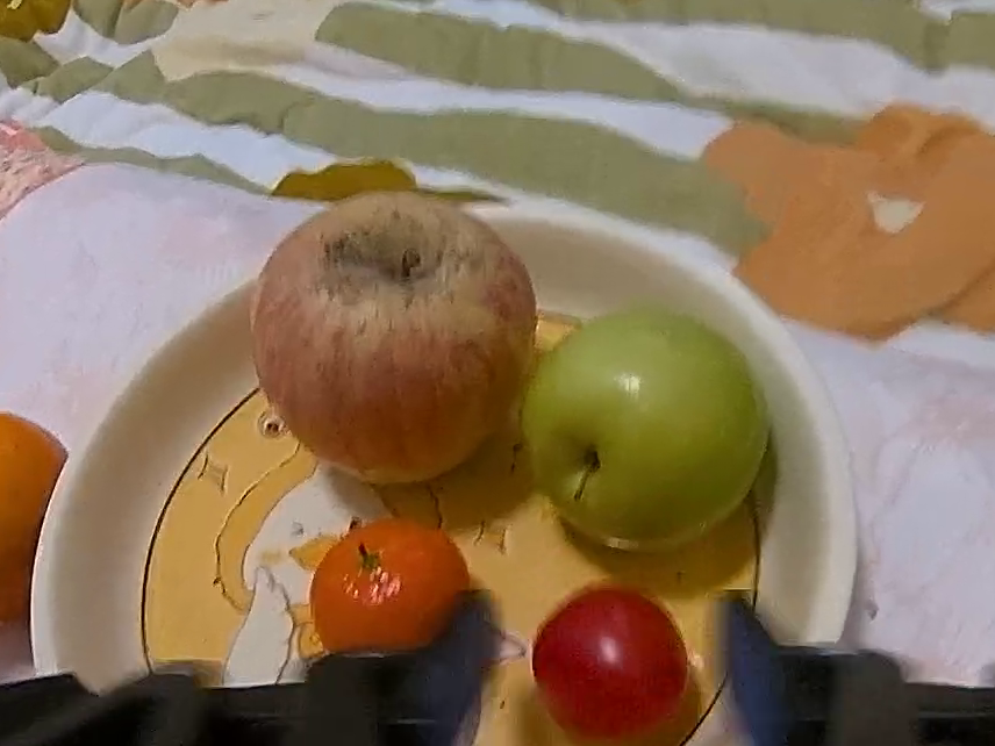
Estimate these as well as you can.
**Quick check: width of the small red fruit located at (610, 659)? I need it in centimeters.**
Something like 2.9 centimeters.

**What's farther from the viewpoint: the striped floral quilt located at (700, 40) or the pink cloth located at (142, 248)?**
The striped floral quilt is the farther one.

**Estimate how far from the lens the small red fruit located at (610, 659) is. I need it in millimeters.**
The camera is 160 millimeters from the small red fruit located at (610, 659).

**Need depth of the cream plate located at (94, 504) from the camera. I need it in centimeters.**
Somewhere near 20.4 centimeters.

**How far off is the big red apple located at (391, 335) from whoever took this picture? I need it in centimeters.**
That's 18.1 centimeters.

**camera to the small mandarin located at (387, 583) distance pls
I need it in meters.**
It's about 0.175 meters away.

